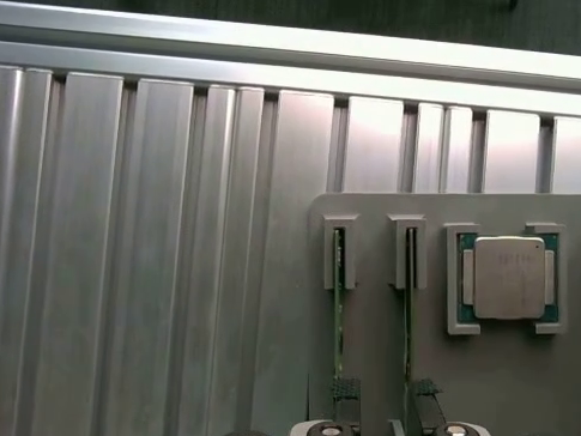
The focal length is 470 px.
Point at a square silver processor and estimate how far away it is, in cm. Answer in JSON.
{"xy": [509, 264], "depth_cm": 24.7}
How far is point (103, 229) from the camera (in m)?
0.260
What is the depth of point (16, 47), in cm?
26.2
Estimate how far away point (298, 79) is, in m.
0.268
